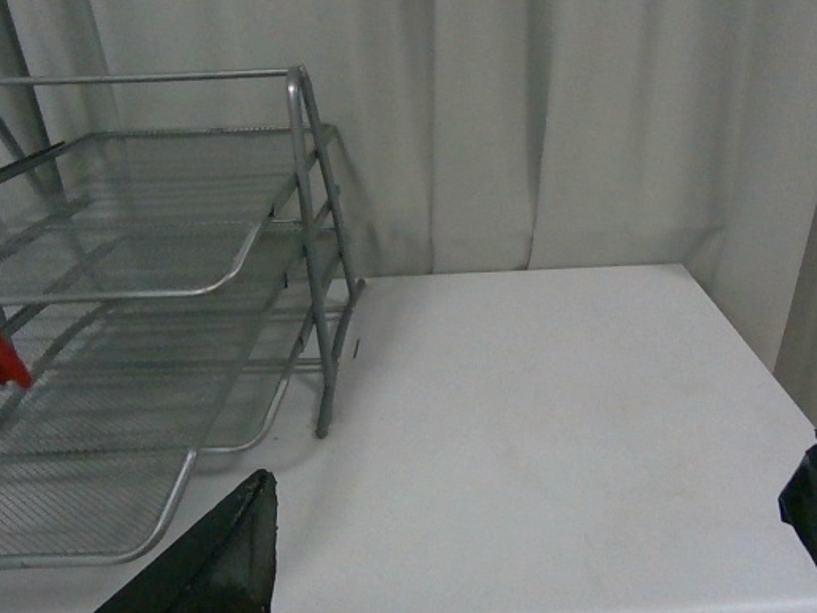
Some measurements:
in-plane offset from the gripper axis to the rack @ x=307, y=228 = Left by 133 mm / down by 117 mm.
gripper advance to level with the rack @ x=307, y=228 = 413 mm.
